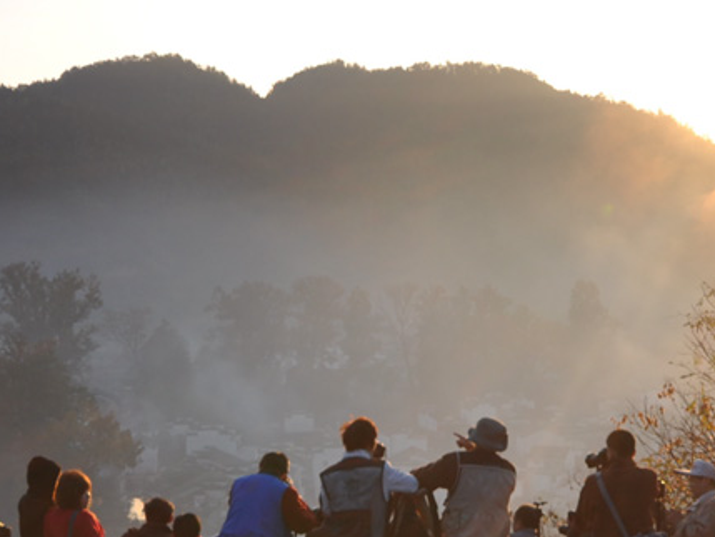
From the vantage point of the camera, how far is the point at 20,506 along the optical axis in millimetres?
7756

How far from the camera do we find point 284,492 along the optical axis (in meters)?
7.30

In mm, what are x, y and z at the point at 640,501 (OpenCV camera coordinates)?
(1811, 1493, 7259)

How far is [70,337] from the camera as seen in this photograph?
68.8 meters

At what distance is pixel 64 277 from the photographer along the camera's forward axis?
2704 inches

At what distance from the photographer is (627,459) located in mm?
7328

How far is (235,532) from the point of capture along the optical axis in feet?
23.8

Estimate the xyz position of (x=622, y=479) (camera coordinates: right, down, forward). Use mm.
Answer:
(1692, 1352, 7274)

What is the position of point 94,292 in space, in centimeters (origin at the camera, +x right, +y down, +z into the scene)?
(-1501, 147, 7028)

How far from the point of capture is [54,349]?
178 ft

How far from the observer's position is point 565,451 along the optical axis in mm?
77882

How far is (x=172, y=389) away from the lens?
82264mm

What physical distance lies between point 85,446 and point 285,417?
29.6m
